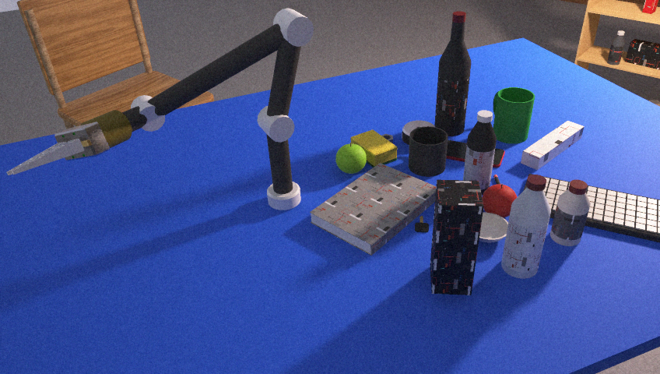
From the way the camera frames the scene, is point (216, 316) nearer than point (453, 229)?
No

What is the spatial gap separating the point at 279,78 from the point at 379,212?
1.087ft

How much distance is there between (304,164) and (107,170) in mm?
481

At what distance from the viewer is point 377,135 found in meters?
1.364

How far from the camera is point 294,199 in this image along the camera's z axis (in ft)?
3.907

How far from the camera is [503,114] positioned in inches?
53.15

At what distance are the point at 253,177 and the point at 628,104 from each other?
103.2 centimetres

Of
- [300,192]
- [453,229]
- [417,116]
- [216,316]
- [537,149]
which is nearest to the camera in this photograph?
[453,229]

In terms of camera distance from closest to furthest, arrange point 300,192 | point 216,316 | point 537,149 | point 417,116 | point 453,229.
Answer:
1. point 453,229
2. point 216,316
3. point 300,192
4. point 537,149
5. point 417,116

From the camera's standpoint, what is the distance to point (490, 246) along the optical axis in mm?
1076

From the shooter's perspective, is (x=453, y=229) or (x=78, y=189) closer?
(x=453, y=229)

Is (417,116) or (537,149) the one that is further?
(417,116)

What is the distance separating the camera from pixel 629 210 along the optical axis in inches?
44.06

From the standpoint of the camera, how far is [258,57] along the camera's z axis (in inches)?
41.13

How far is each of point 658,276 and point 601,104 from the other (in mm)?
676

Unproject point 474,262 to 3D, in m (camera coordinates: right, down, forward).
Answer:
(0.240, 0.125, 0.930)

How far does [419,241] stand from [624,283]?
0.366m

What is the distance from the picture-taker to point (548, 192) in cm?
118.3

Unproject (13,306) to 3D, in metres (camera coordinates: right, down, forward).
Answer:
(-0.567, 0.214, 1.003)

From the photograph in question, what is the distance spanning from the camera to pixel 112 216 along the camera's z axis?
47.55 inches

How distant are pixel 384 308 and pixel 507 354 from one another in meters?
0.211

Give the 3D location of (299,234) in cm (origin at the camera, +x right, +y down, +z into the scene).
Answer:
(-6.2, 9.7, 113.0)

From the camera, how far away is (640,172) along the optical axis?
1.254m
